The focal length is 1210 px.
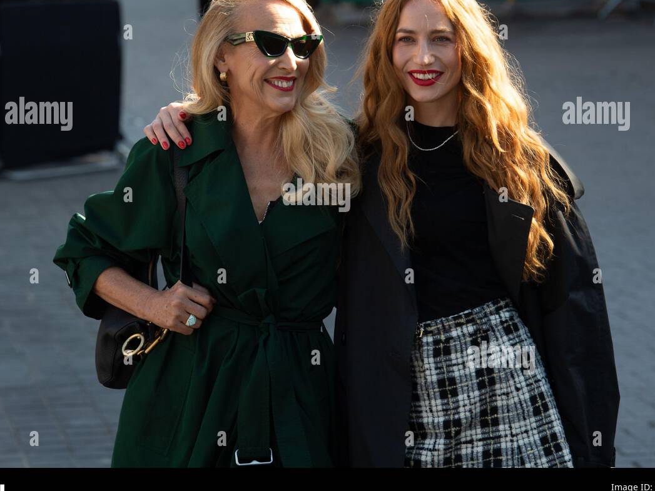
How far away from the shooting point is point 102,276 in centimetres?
332

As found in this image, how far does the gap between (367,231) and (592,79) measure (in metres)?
10.0

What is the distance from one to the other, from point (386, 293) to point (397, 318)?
0.08 m

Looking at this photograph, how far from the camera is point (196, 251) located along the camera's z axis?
3.23 meters

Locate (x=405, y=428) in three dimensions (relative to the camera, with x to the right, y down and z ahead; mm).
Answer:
(210, 493, 3255)

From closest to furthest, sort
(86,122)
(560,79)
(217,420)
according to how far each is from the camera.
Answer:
(217,420)
(86,122)
(560,79)

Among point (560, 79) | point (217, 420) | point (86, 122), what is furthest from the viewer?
point (560, 79)

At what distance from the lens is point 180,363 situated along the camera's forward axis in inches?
131

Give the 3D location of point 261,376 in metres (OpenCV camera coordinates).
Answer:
(-0.18, 0.35, 3.22)

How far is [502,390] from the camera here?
331 centimetres

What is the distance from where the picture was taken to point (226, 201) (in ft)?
10.7

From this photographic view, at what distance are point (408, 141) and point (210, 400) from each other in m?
0.91

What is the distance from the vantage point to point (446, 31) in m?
3.35

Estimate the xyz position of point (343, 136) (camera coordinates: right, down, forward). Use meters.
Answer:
(0.04, -0.31, 3.40)

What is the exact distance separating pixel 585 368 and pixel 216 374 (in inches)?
41.0

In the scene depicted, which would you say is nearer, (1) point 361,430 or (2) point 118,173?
(1) point 361,430

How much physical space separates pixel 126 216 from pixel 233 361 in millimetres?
500

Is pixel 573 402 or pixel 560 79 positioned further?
pixel 560 79

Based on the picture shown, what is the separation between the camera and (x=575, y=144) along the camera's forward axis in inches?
415

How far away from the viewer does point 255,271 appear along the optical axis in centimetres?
321

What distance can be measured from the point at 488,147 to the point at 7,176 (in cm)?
729

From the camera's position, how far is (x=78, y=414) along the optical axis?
226 inches
